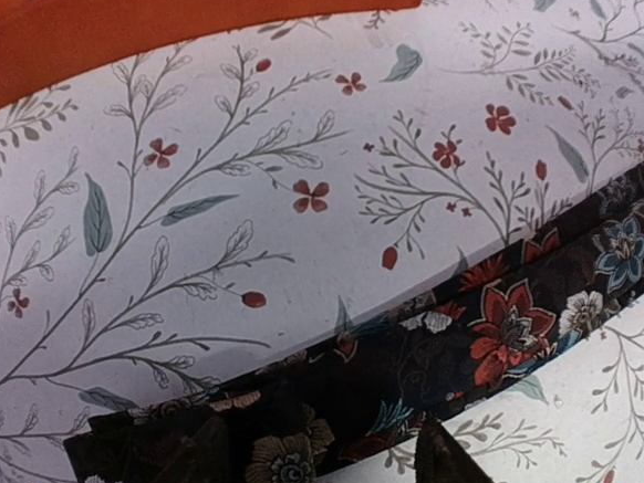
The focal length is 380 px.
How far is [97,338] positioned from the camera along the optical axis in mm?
119

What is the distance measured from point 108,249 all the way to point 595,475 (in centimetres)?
22.5

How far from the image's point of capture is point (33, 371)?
0.370 feet

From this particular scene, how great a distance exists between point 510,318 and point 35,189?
0.196 metres

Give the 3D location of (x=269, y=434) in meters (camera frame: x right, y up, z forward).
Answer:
(-0.014, -0.052, 0.092)

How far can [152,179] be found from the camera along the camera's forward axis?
0.134 meters

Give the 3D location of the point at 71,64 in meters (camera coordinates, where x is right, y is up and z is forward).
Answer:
(-0.118, 0.084, 0.137)

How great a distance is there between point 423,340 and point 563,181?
0.335ft

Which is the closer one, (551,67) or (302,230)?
(302,230)

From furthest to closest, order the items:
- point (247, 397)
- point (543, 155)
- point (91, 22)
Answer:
point (543, 155) → point (91, 22) → point (247, 397)

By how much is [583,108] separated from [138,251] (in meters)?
0.220

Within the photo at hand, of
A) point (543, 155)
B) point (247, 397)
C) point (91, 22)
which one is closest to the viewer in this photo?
point (247, 397)

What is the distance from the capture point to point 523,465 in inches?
4.53

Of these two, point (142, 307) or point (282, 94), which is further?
point (282, 94)

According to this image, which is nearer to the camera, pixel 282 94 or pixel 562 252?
pixel 562 252

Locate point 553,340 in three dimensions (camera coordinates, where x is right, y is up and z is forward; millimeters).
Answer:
(82, -35, 113)

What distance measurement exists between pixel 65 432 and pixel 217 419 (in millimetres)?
78

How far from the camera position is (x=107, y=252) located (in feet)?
0.415

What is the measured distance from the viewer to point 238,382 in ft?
0.374

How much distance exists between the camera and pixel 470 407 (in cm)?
11.5

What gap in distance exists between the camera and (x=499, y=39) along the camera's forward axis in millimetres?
164

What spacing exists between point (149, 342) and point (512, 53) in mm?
212

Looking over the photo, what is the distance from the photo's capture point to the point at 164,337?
121 millimetres
